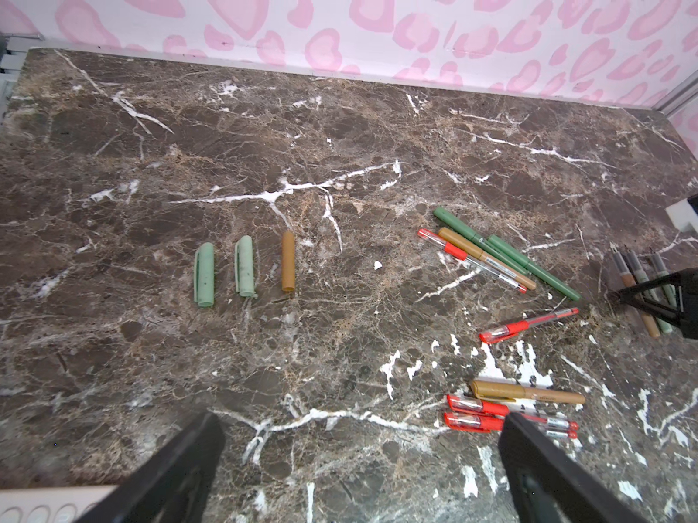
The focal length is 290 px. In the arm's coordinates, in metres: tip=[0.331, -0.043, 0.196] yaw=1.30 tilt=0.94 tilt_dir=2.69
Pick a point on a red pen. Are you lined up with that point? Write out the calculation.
Red pen: pixel (492, 336)
Where the gripper would land if lowered vertically: (308, 418)
Gap right in the picture ≈ 0.196 m
Gap up in the picture ≈ 0.075 m
Picture right, in the arm's axes = (cos(yaw), sin(yaw)) = (cos(1.30), sin(1.30)) = (0.267, 0.964)
Picture up, in the arm's axes = (-sin(yaw), cos(yaw)) = (-0.964, 0.267)
Move = gap right * picture right + gap up * picture up = 0.196 * (0.267, 0.964) + 0.075 * (-0.964, 0.267) = (-0.020, 0.209) m
Goal = tip + move = (0.331, -0.043) + (-0.020, 0.209) = (0.311, 0.166) m
Distance to move = sqrt((-0.020)^2 + 0.209^2) = 0.210 m
Lined up (within 0.02 m)? 0.210 >= 0.02, so no
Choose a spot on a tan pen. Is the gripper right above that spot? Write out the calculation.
Tan pen: pixel (445, 233)
Where the gripper would land if lowered vertically: (308, 418)
Gap right in the picture ≈ 0.152 m
Gap up in the picture ≈ 0.190 m
Picture right, in the arm's axes = (cos(yaw), sin(yaw)) = (cos(1.30), sin(1.30)) = (0.267, 0.964)
Picture up, in the arm's axes = (-sin(yaw), cos(yaw)) = (-0.964, 0.267)
Move = gap right * picture right + gap up * picture up = 0.152 * (0.267, 0.964) + 0.190 * (-0.964, 0.267) = (-0.143, 0.197) m
Goal = tip + move = (0.331, -0.043) + (-0.143, 0.197) = (0.188, 0.154) m
Distance to move = sqrt((-0.143)^2 + 0.197^2) = 0.243 m
Lined up (within 0.02 m)? 0.243 >= 0.02, so no
